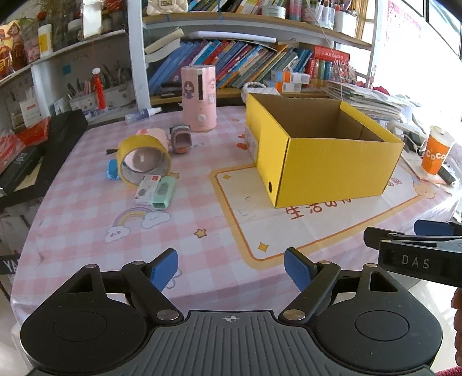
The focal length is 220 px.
Which object has the greater depth, the tall pink cylinder or the small white packet? the tall pink cylinder
Order the small pink gadget and the mint-green case by distance to the camera: which is closest? the mint-green case
I want to know how far the open yellow cardboard box is from the camera. (in m) 0.281 m
